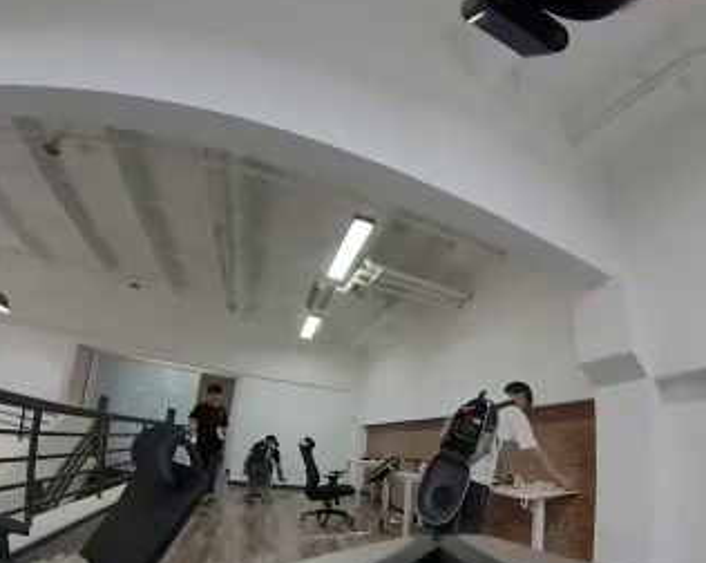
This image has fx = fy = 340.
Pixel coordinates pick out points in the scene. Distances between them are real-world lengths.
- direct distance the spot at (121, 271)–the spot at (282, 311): 9.2 feet
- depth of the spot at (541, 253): 5.3 feet
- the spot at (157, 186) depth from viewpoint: 11.9 feet
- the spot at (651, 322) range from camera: 4.7 feet
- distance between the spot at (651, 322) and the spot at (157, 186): 14.8 feet
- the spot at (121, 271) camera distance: 17.8 feet
